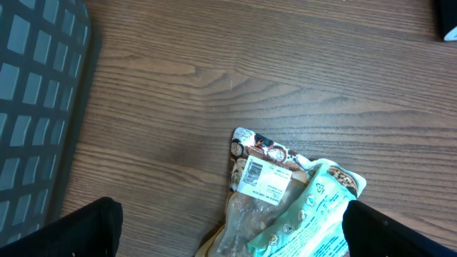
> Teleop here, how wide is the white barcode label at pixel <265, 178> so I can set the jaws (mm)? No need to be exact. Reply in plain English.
A gripper closing on the white barcode label at pixel <265, 178> needs an opening of about 48 mm.
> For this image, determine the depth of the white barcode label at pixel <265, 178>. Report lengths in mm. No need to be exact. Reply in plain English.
The z-distance from the camera to the white barcode label at pixel <265, 178> is 240 mm.
